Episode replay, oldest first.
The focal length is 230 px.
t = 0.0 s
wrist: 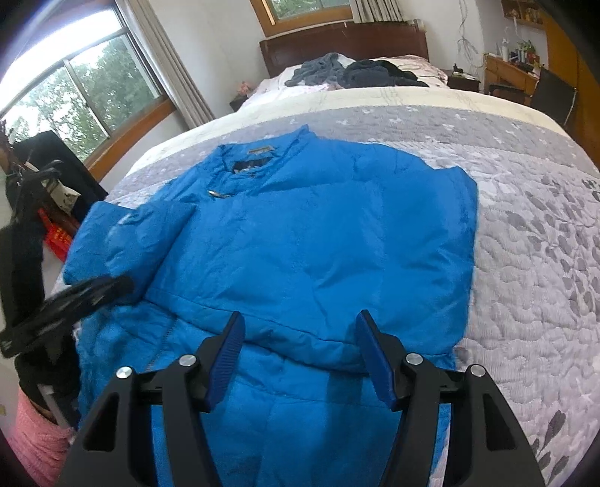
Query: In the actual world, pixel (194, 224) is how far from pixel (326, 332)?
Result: Estimated: 186 millimeters.
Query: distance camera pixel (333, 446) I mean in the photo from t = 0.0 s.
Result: Pixel (333, 446) sits about 95 millimeters away.
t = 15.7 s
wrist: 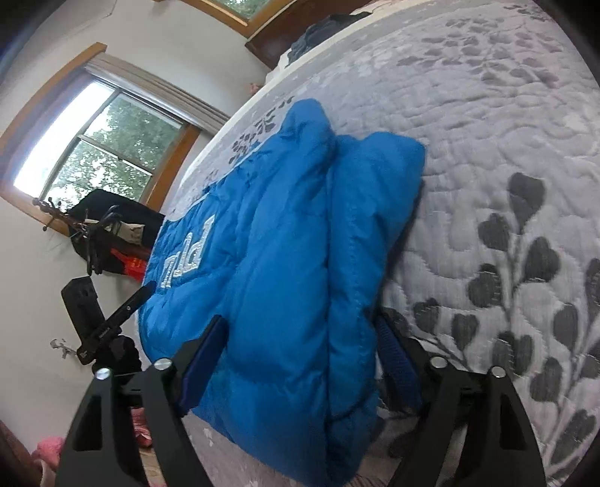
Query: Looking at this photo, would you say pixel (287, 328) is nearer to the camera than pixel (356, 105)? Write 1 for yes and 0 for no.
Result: 1
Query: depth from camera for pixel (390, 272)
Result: Looks like 127 millimeters.
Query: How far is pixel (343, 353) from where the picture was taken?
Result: Its depth is about 94 millimeters.
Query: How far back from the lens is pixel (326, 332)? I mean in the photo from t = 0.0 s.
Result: 130 millimeters.
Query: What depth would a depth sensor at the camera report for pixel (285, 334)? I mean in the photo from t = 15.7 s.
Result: It's roughly 94 millimeters from the lens.
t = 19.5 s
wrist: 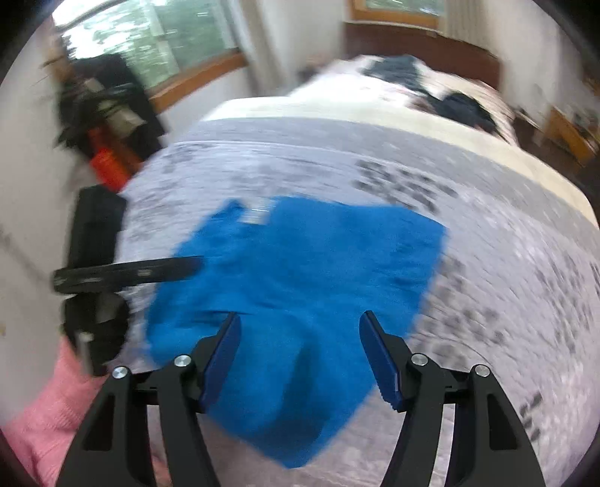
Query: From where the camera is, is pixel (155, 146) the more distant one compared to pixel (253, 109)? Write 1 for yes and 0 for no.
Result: 1
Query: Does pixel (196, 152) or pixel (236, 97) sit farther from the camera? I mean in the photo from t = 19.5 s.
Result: That would be pixel (236, 97).
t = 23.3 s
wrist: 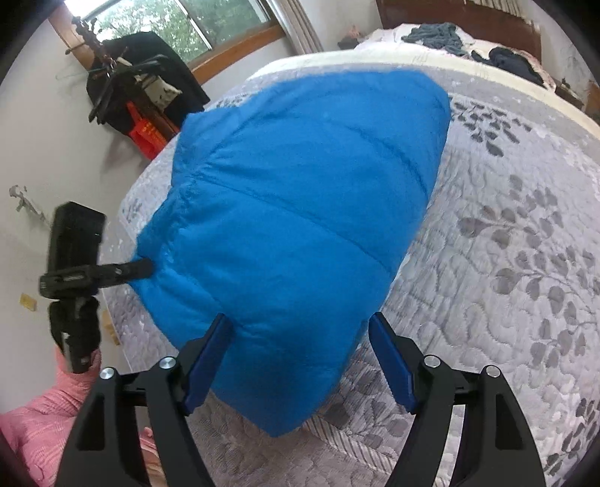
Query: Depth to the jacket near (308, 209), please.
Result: It's roughly 125 millimeters from the lens.
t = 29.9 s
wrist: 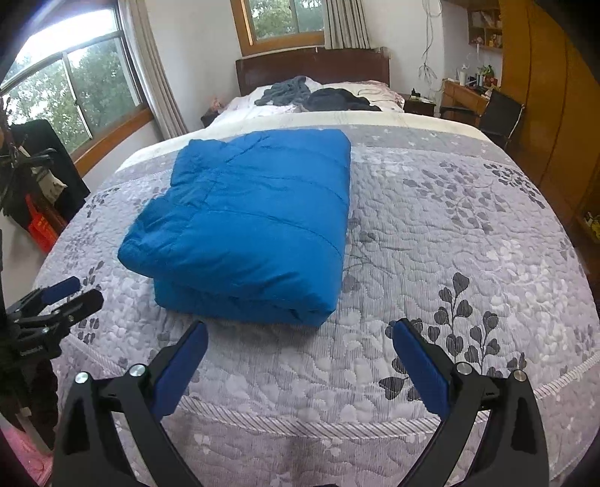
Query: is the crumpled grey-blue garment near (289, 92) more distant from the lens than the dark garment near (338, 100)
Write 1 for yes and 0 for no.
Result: 1
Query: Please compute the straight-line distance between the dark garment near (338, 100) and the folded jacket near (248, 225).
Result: Approximately 797 millimeters.
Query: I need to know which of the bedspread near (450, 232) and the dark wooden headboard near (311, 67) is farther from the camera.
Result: The dark wooden headboard, it's more distant.
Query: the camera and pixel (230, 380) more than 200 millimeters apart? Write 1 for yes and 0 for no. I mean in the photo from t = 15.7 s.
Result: 0
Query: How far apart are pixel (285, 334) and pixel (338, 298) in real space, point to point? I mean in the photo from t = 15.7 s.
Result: I get 29 millimeters.
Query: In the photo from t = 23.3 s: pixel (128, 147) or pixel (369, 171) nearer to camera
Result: Pixel (369, 171), I think.
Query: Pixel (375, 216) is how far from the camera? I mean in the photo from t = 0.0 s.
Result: Depth: 166 millimeters.
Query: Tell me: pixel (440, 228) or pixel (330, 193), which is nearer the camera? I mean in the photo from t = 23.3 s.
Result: Pixel (330, 193) sits closer.
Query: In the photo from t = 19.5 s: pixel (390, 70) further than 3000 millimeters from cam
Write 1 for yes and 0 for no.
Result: 0
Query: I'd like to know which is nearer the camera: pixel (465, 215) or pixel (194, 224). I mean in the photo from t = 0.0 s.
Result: Pixel (465, 215), I think.
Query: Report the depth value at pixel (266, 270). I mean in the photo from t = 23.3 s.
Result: Around 117 millimeters.
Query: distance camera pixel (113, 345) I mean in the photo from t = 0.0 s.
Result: Estimated at 173 millimeters.
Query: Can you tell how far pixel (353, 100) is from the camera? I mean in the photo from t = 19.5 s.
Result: 555 millimeters, roughly.
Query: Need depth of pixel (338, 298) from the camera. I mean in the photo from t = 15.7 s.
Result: Close to 102 millimeters.
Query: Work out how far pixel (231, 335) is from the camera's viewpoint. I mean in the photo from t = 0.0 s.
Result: Roughly 100 millimeters from the viewpoint.
